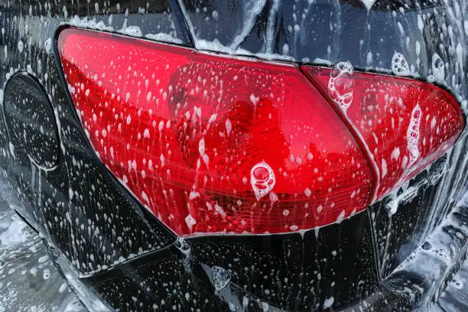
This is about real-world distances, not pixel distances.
Between pixel (110,245) and pixel (219,121), how far is it?
Answer: around 31.3 cm
Range to pixel (219,121)?
Answer: around 81.5 cm
Looking at this photo, what's the depth of the tail light lens at (217,135)?
Answer: around 82.1 cm
Between pixel (110,245) and pixel (262,97), what's closest to the camera?
Answer: pixel (262,97)
